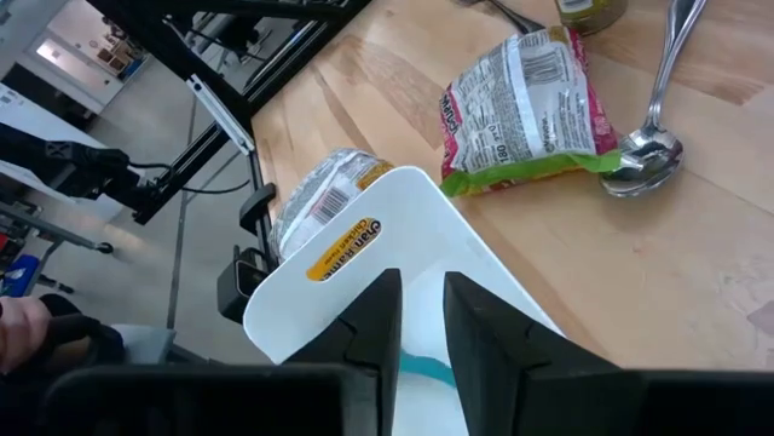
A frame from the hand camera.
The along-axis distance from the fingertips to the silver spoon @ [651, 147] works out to 110 millimeters.
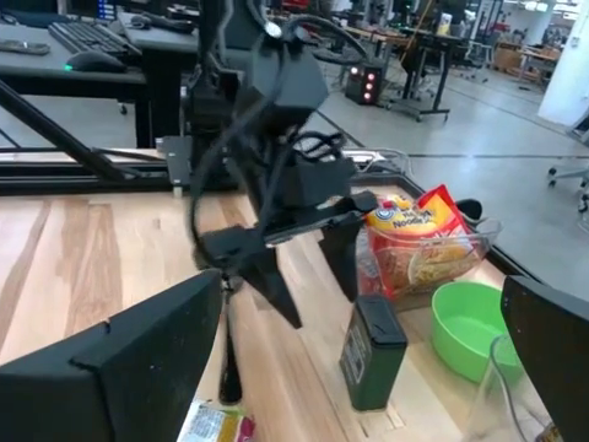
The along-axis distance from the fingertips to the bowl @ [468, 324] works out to 290 millimeters.
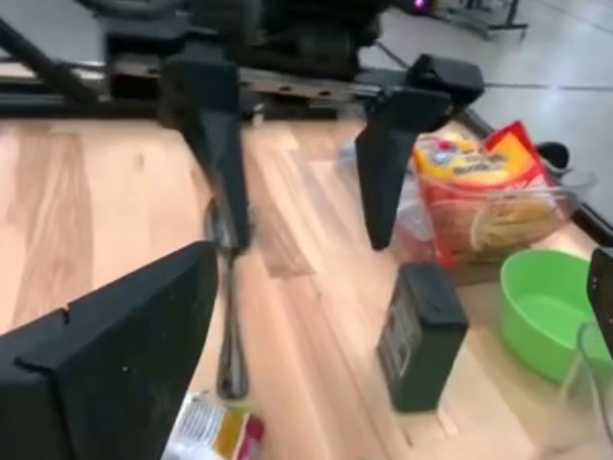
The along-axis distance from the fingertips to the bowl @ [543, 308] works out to 288 millimeters.
